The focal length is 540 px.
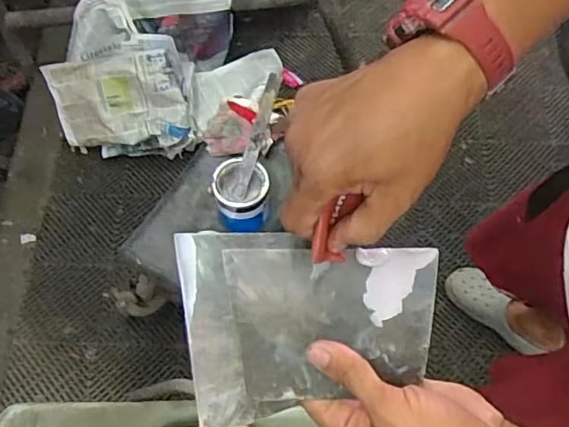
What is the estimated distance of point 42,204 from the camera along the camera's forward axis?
4.764 feet

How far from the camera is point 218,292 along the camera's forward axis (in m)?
0.399

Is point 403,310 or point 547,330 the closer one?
point 403,310

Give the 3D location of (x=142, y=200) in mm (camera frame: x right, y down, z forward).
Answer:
(-380, -34, 1451)

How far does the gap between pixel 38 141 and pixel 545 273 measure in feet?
4.412

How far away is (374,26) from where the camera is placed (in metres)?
1.743

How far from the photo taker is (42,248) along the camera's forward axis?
1.398m

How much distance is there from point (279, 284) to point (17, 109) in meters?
1.674

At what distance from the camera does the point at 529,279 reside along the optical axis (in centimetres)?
84.9

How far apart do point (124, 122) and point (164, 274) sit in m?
0.566

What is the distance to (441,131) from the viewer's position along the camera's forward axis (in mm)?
309

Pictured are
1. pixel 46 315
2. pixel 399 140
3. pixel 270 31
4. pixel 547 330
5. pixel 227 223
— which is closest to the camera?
pixel 399 140

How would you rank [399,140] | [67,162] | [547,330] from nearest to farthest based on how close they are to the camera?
[399,140] → [547,330] → [67,162]

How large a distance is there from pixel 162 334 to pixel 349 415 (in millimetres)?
1033

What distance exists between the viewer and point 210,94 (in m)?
1.518

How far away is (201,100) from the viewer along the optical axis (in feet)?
4.923

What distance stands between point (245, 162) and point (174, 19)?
657mm

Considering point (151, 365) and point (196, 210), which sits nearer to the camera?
point (196, 210)

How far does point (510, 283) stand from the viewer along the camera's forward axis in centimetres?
87.6

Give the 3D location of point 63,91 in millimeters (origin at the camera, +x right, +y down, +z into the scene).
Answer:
(-585, -323, 1437)

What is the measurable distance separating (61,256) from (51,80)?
18.55 inches

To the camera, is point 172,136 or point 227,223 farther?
point 172,136

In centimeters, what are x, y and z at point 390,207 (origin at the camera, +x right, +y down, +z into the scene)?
(6.4, -0.4, 32.9)
